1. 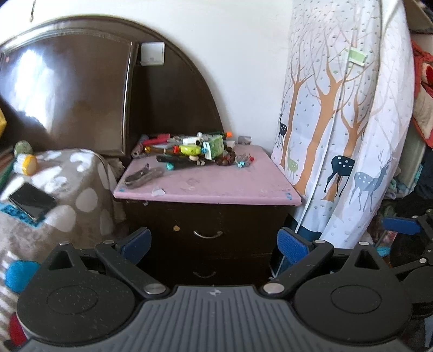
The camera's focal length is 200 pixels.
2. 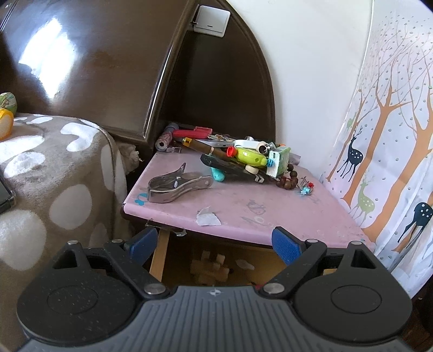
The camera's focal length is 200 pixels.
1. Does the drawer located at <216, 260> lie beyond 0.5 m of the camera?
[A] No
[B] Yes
A
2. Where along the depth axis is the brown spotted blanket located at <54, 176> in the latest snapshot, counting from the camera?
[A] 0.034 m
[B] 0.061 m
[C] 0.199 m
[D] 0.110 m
C
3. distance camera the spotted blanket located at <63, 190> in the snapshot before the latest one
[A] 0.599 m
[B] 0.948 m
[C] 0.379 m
C
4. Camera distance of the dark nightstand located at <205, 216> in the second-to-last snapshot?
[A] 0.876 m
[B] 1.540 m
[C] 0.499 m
C
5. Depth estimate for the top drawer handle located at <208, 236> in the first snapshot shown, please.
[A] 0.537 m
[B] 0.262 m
A
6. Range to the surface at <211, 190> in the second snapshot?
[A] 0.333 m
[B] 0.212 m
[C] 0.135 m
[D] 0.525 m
A
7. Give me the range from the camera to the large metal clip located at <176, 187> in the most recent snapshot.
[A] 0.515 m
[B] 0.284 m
B
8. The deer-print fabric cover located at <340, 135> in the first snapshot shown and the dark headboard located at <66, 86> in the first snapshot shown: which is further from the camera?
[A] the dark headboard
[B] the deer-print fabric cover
A
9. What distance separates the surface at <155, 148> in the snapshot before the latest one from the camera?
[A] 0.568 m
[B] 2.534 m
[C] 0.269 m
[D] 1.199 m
A
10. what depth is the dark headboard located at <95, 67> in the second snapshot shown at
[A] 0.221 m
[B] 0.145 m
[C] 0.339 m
C
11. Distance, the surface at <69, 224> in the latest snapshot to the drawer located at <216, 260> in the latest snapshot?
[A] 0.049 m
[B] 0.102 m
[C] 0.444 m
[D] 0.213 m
D
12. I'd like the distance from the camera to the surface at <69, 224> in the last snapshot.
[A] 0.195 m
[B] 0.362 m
A
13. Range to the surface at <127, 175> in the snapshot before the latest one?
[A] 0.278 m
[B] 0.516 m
B
